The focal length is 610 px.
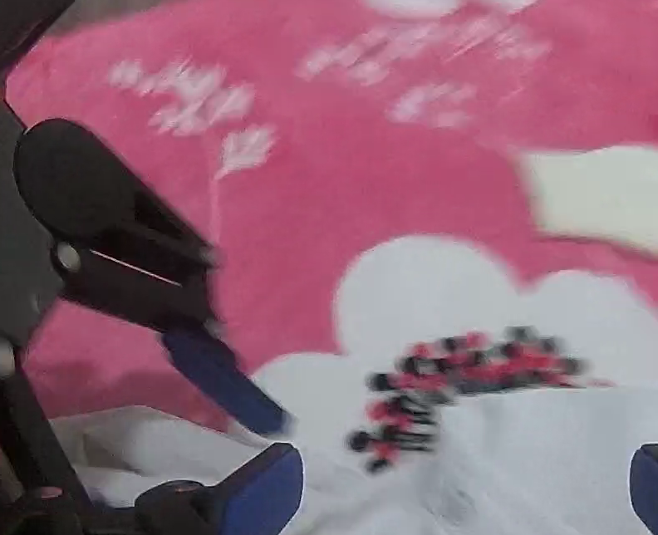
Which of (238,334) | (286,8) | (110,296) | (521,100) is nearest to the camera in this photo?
(110,296)

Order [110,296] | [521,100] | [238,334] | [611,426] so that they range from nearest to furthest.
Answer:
[110,296]
[611,426]
[238,334]
[521,100]

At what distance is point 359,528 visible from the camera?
23.9 cm

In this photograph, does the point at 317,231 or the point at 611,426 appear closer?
the point at 611,426

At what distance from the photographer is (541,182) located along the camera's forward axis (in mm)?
373

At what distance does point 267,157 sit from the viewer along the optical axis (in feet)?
1.298

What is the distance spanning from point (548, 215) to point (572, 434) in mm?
146

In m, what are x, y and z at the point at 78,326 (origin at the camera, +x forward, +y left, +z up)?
(0.325, 0.141, -0.030)

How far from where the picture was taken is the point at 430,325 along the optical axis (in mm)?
305

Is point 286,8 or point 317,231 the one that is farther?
point 286,8

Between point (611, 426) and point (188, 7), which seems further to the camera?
point (188, 7)

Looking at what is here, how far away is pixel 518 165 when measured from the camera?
385 millimetres

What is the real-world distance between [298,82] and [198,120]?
0.079m

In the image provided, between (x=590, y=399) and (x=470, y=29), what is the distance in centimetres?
34.8

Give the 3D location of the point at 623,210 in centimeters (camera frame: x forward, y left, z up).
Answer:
(35.5, -18.2, 3.8)

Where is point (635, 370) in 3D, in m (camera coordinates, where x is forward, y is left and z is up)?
(0.281, -0.153, -0.052)

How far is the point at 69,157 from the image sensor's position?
17.4 centimetres

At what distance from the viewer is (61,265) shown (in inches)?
6.57

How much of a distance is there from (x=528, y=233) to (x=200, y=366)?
0.737 feet

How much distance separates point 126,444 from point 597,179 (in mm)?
319

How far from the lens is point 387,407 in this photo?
0.278 metres

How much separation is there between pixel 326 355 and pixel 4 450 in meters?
0.179

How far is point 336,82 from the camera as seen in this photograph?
1.454ft
